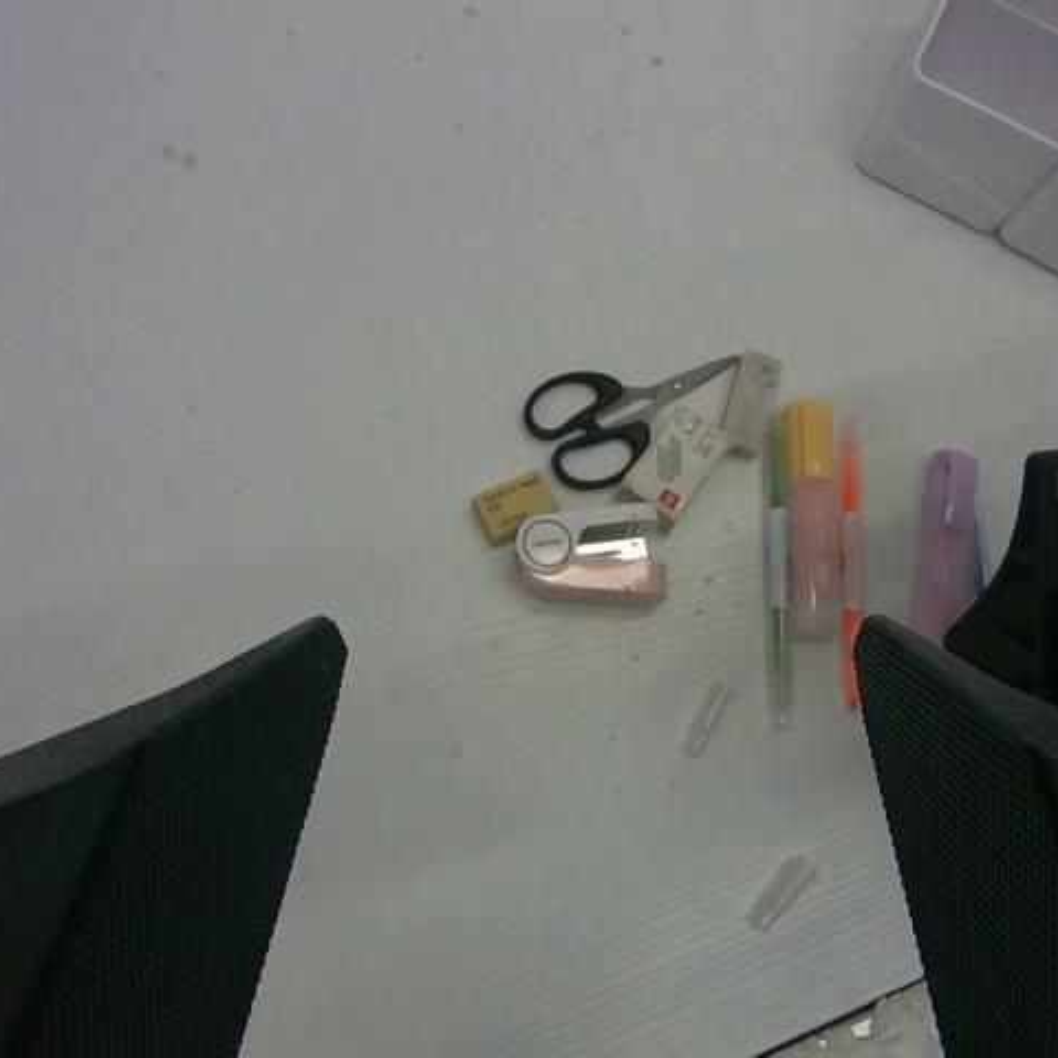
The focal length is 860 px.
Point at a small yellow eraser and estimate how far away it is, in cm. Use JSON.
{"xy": [514, 505], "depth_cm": 37.5}
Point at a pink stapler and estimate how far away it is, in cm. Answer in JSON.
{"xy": [591, 556], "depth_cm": 36.3}
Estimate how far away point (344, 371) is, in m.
0.394
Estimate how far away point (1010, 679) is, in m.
0.345
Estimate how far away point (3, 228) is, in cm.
38.2
